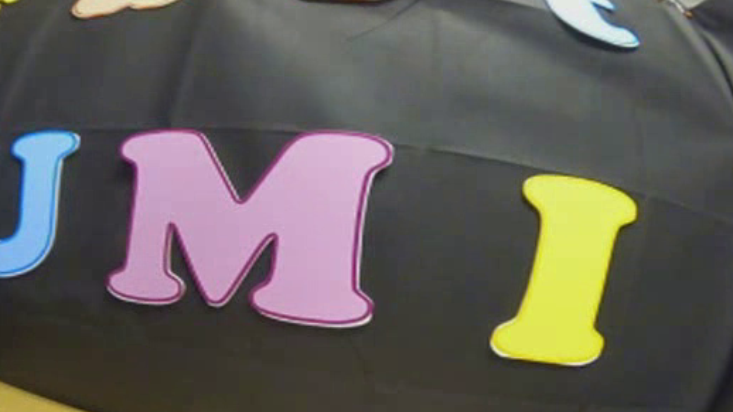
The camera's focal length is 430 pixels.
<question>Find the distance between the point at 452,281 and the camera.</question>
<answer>around 535 millimetres</answer>
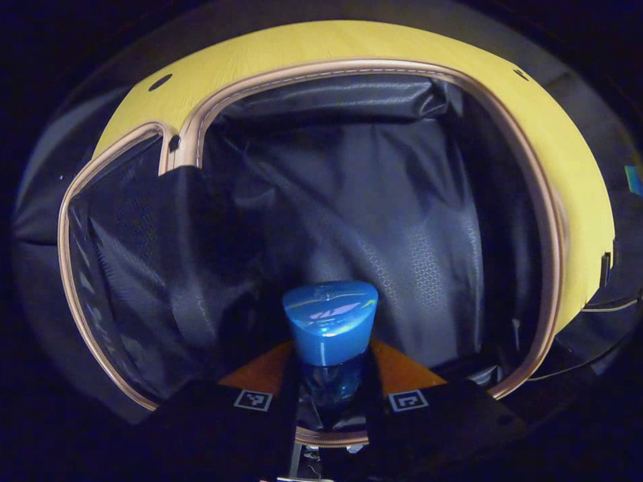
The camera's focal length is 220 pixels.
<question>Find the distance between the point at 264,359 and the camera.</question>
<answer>around 104 millimetres</answer>
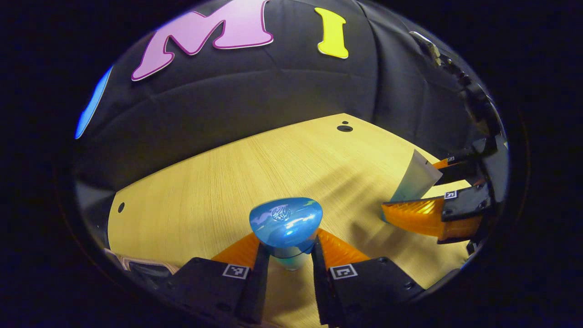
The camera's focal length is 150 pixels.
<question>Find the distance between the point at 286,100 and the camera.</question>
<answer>around 421 millimetres</answer>
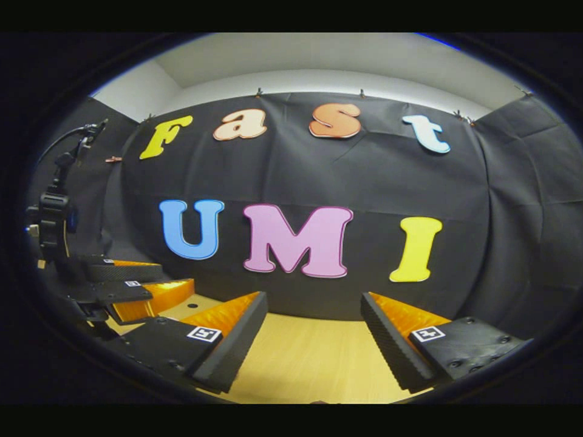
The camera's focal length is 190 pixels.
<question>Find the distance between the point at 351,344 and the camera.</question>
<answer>around 484 millimetres</answer>
